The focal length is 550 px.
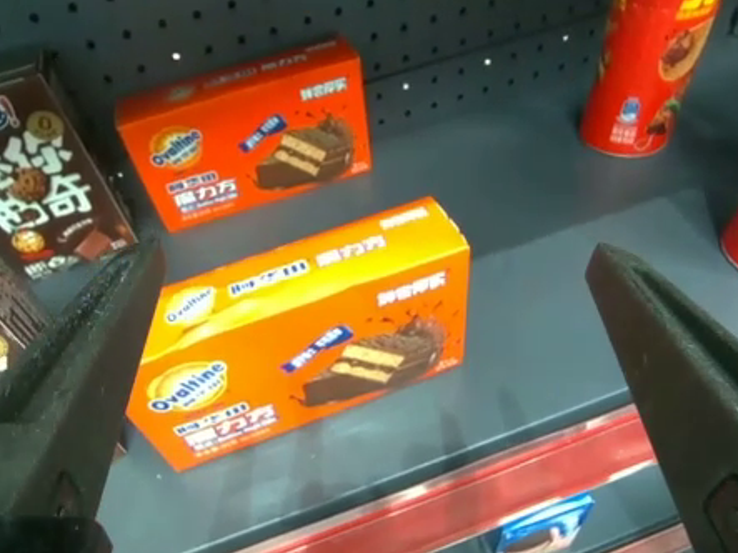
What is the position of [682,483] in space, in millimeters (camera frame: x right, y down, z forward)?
(53, 35, 94)

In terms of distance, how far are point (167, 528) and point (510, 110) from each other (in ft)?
1.385

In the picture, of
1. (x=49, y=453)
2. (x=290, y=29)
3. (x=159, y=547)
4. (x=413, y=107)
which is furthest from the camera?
(x=413, y=107)

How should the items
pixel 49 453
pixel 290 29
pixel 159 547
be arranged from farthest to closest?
pixel 290 29
pixel 159 547
pixel 49 453

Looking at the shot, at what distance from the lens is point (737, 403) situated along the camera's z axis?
0.085m

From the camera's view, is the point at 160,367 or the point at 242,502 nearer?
the point at 160,367

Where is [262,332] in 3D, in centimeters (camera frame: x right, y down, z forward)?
(-4.7, 2.5, 24.0)

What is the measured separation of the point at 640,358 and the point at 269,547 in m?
0.227

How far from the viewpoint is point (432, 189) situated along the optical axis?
0.437 m

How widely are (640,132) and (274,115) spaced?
272 millimetres

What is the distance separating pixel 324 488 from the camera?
28.6cm

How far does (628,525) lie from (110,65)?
2.315 feet

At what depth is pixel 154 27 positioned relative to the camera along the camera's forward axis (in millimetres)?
365

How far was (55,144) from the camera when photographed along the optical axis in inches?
13.44

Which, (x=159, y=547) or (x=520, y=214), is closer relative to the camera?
(x=159, y=547)

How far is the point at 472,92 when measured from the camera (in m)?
0.488

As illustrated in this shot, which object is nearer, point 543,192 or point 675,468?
point 675,468

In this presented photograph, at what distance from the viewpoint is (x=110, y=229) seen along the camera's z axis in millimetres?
403

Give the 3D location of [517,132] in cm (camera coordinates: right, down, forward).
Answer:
(12.4, -12.1, 47.5)

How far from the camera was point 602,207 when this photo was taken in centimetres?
40.9

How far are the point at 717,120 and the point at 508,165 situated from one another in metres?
0.178

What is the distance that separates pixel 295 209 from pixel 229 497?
22.8 cm

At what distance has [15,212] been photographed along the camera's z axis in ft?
1.184
